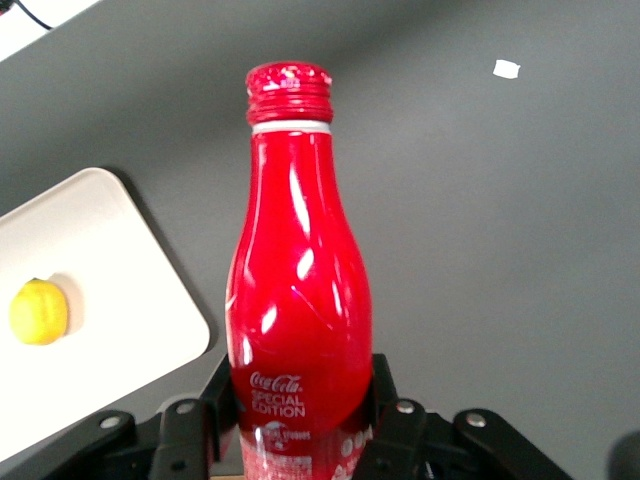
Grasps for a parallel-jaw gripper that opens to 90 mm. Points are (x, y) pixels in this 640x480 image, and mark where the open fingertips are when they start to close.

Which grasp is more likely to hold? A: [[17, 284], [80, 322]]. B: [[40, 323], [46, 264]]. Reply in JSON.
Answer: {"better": "A", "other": "finger_hits_object"}

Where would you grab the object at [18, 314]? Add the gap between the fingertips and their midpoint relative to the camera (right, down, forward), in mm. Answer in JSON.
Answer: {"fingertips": [[41, 273], [58, 343]], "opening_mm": 90, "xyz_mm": [-340, 85, 472]}

